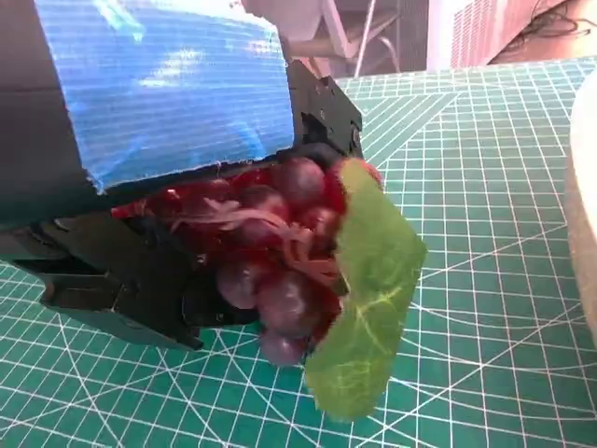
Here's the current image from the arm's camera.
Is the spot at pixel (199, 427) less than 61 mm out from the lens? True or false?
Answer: false
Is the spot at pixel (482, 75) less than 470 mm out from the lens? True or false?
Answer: true
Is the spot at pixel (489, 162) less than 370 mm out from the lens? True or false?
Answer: true
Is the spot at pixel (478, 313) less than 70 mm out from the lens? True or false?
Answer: false
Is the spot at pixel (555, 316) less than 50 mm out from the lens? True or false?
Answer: false
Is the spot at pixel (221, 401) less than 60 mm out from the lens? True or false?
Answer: false
